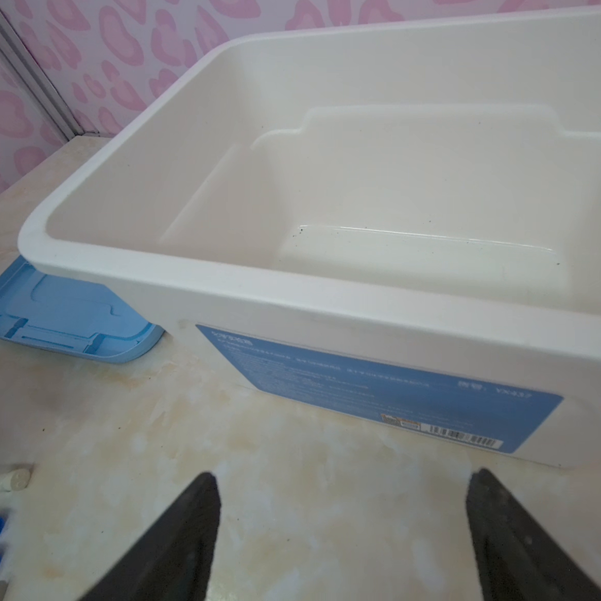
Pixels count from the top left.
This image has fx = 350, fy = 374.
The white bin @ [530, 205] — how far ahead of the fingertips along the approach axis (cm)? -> 23.6
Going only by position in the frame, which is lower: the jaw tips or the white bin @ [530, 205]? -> The jaw tips.
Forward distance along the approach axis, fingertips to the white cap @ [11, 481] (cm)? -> 12.0
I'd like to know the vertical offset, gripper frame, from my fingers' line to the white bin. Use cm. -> 1.6 up
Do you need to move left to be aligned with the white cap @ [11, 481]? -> Yes.
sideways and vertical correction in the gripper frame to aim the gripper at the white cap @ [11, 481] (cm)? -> 25.5 left / 15.8 down
